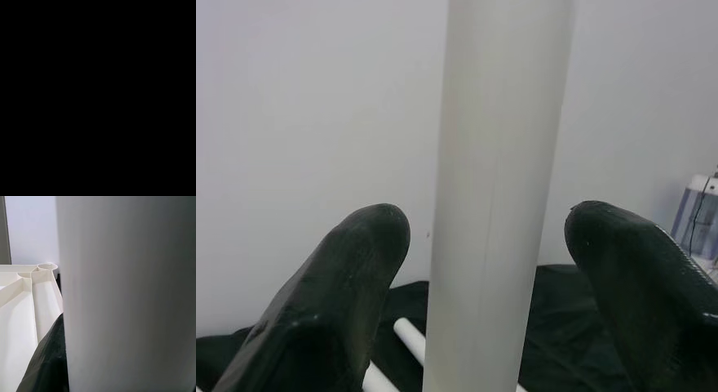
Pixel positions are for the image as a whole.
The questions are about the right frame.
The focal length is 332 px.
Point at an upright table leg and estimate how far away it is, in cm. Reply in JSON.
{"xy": [498, 188], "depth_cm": 8.6}
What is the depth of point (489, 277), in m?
0.09
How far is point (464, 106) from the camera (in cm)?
8.4
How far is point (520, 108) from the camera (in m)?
0.08
